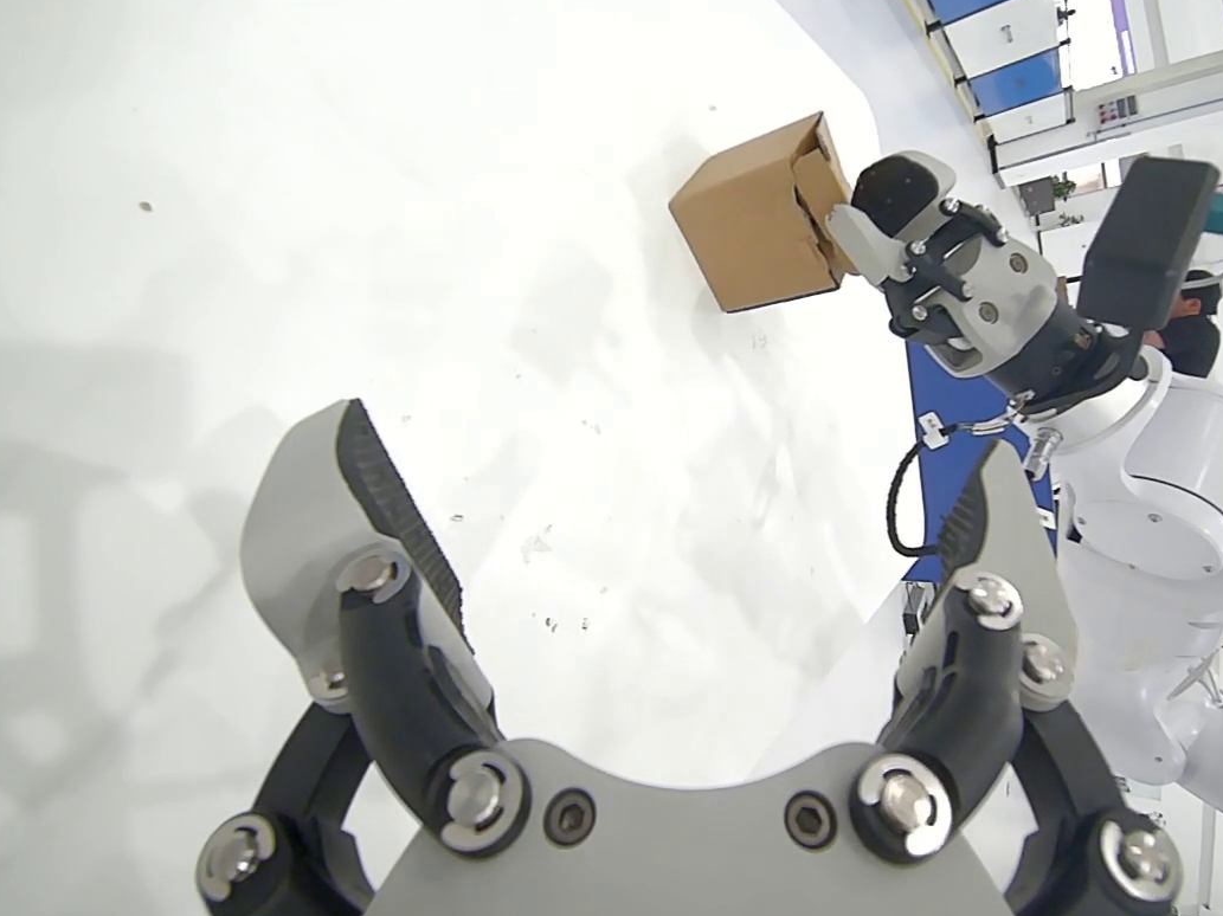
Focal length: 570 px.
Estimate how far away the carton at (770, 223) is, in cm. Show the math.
Actual span ~ 9.8 cm
Opposite edges: (694, 256), (847, 191)
Span in the image = sqrt((847 - 694)**2 + (256 - 191)**2) = 166 px
Depth = focal length * actual span / span in the image = 570 * 9.8 / 166 = 33.7 cm
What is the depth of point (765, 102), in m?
0.463
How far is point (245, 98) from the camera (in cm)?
16.3
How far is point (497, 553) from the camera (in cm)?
22.6
